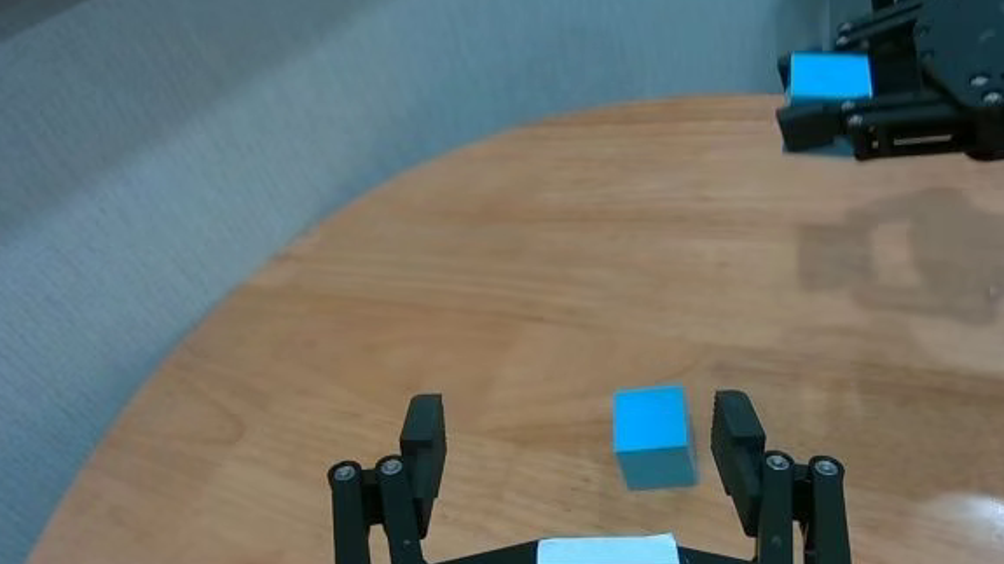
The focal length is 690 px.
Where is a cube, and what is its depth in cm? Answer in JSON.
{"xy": [653, 437], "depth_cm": 27.7}
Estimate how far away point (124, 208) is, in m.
0.436
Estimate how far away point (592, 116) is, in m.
0.541
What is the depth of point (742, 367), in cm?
32.7
